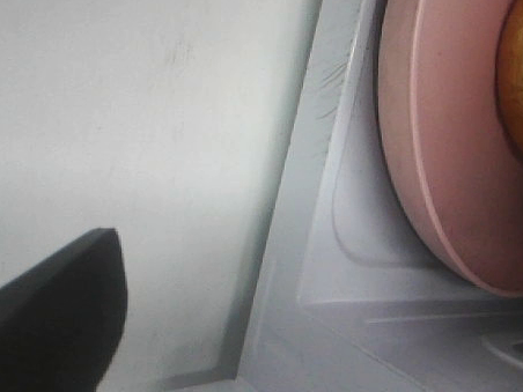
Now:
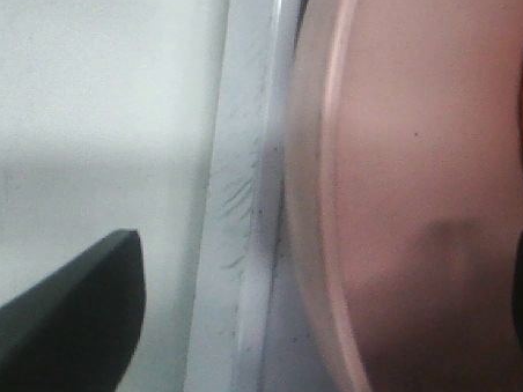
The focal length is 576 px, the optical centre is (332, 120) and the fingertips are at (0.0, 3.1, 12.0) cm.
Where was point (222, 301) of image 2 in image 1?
[316, 137]
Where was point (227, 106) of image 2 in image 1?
[327, 23]
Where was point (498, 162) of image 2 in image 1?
[480, 82]
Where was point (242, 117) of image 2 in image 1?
[339, 29]
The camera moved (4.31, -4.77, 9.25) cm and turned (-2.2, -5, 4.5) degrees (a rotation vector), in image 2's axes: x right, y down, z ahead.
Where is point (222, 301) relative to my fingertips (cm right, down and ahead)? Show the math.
Match in image 1: (316, 137)
Lens distortion: small
Without the rotation = (316, 137) rotated by (2.2, 5, -4.5) degrees = (367, 114)
Shift in y = 114 - 301 = -187 px
Pixels from centre = 114 - 120 = -6 px
Depth = (focal length * move down - pixels from centre * move ahead) / shift = (576 * (-4.77) - (-6) * 9.25) / (-187) = (-2747.52 - (-55.5)) / (-187) = -2692.02 / (-187) = 14.4 cm
Right of the camera = (x - centre x) * depth / focal length = (222 - 332) * 14.4 / 576 = -2.8 cm
Down from the camera = (y - centre y) * depth / focal length = (301 - 120) * 14.4 / 576 = 4.5 cm
From the fingertips = (right, down, depth) - fingertips = (-2.8, 4.5, 14.4) - (0.0, 3.1, 12.0) = (-2.8, 1.4, 2.4) cm
Would the fingertips close on that exact spot? no
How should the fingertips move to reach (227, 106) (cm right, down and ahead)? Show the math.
Match in image 1: (327, 23)
Lens distortion: small
Without the rotation = (327, 23) rotated by (2.2, 5, -4.5) degrees = (369, -1)
Shift in x = 369 - 227 = 142 px
Pixels from centre = 369 - 332 = 37 px
Depth = (focal length * move right - pixels from centre * move ahead) / shift = (576 * 4.31 - 37 * 9.25) / 142 = (2482.56 - 342.25) / 142 = 2140.31 / 142 = 15.1 cm
Right of the camera = (x - centre x) * depth / focal length = (227 - 332) * 15.1 / 576 = -2.8 cm
Down from the camera = (y - centre y) * depth / focal length = (106 - 120) * 15.1 / 576 = -0.4 cm
From the fingertips = (right, down, depth) - fingertips = (-2.8, -0.4, 15.1) - (0.0, 3.1, 12.0) = (-2.8, -3.5, 3.1) cm
Would the fingertips close on that exact spot? no
